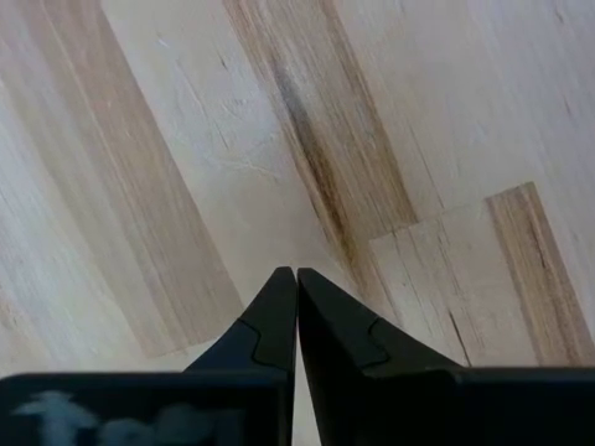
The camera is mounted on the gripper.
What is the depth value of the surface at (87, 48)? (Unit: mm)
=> Maybe 118mm.
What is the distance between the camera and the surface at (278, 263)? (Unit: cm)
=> The camera is 12.3cm from the surface at (278, 263).
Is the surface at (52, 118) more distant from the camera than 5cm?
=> yes
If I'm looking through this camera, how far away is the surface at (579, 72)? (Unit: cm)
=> 9.9cm from the camera.
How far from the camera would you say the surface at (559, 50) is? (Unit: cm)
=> It's 9.9cm away.
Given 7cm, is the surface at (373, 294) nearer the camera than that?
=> no
